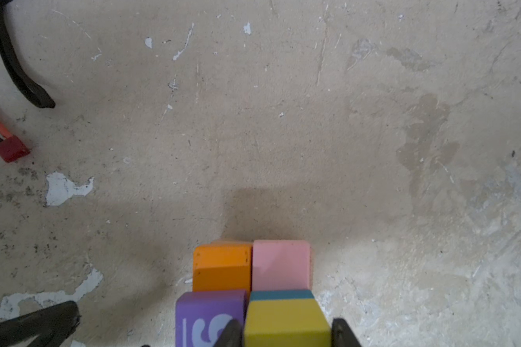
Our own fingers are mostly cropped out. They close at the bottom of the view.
**Question:** How far must the fingertips go to be at the yellow block seen at (287, 330)? Reply in plain English.
**Answer:** 0.9 cm in a straight line.

**Question:** Is the orange block seen at (222, 259) to your left, gripper-wise?
**Answer:** yes

**Question:** how far forward along the gripper's axis is the orange block seen at (222, 259) relative to the finger tips
Reply in plain English.
**Answer:** Looks like 4.2 cm.

